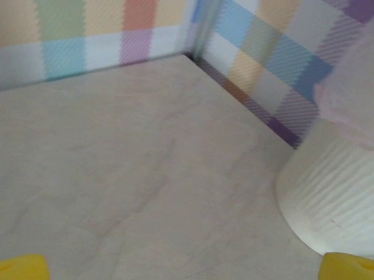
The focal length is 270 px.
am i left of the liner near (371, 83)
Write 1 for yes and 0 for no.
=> 1
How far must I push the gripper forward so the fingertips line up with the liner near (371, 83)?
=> about 0.228 meters
